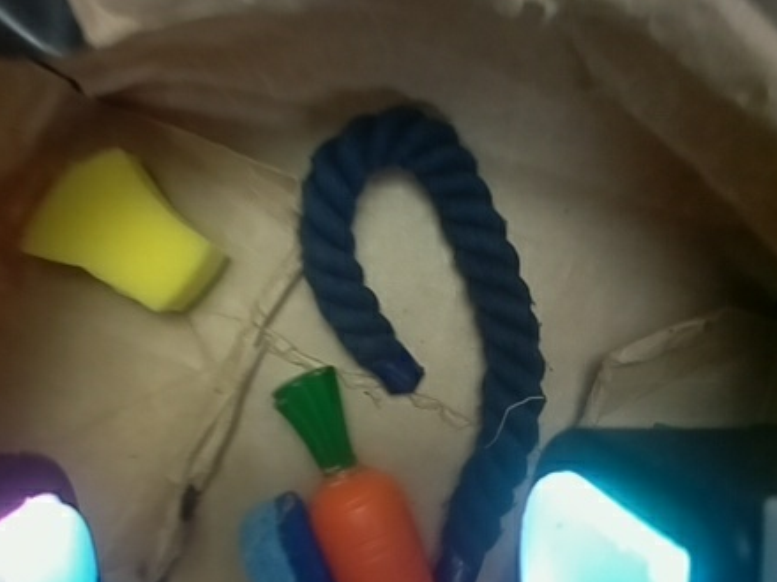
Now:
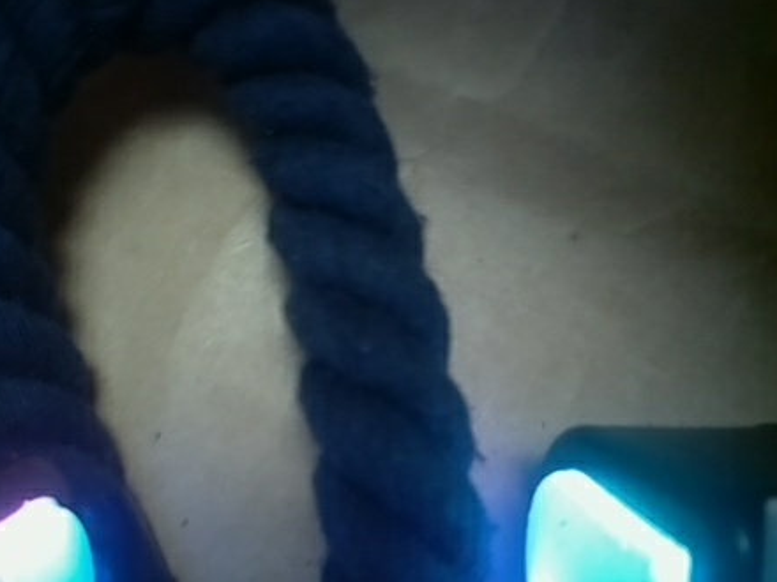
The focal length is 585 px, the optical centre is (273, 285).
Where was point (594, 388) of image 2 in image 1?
[578, 270]
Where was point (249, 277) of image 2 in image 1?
[429, 242]
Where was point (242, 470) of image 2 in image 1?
[439, 320]
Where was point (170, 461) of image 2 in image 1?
[410, 321]
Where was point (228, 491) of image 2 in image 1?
[435, 328]
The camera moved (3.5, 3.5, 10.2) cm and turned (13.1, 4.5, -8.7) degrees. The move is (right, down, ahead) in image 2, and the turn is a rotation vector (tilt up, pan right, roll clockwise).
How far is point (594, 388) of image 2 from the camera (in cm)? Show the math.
Same point in image 1: (578, 270)
Lens distortion: too large to triangulate
Depth by eye ~ 6.8 cm
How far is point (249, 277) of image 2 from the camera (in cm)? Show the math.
Same point in image 1: (429, 242)
Lens distortion: small
Without the rotation = (429, 242) rotated by (-13.1, -4.5, 8.7) degrees = (377, 396)
Parallax in x = 377 - 249 = 128 px
Pixels from centre = 377 - 273 = 104 px
Depth = (focal length * move right - pixels from centre * move ahead) / parallax = (585 * 3.5 - 104 * 10.2) / 128 = (2047.5 - 1060.8) / 128 = 986.7 / 128 = 7.7 cm
